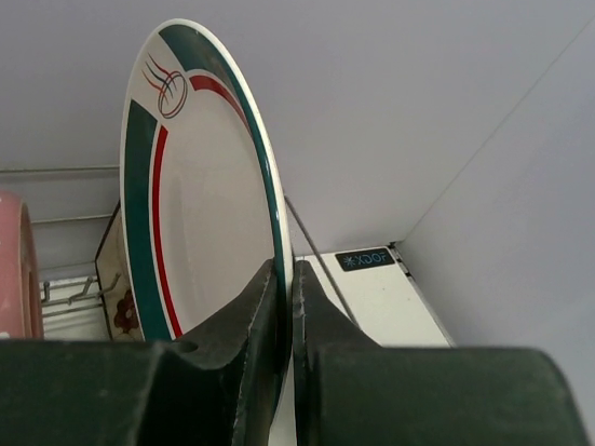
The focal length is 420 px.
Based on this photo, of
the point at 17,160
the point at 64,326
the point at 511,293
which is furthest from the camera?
the point at 511,293

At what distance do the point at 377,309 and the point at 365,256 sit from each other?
0.324 ft

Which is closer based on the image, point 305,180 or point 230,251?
point 230,251

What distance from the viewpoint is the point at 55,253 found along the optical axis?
1.433 feet

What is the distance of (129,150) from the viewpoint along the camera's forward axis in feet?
0.793

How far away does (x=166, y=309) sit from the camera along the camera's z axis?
9.64 inches

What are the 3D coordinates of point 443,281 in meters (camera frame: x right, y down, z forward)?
(0.237, 0.095, 0.680)

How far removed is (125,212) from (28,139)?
0.476 feet

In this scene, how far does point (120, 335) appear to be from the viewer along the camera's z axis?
39.4cm

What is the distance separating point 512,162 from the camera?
1.874 ft

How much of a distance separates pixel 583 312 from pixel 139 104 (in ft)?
1.798

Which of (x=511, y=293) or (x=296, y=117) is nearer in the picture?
(x=296, y=117)

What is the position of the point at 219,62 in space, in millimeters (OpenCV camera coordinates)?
(-28, -58, 153)

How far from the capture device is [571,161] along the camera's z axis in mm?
510

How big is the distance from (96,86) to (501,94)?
18.30 inches

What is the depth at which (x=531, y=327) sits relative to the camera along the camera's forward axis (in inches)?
22.14

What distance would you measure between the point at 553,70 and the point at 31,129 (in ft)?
1.876

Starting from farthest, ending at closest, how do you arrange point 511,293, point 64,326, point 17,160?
point 511,293, point 64,326, point 17,160

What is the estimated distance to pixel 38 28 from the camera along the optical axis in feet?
0.895

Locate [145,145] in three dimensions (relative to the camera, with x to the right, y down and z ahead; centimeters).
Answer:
(-8.5, -4.3, 23.6)

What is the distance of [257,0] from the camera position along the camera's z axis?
31.7cm

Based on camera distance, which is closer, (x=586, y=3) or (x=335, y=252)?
(x=586, y=3)

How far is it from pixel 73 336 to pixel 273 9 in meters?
0.360
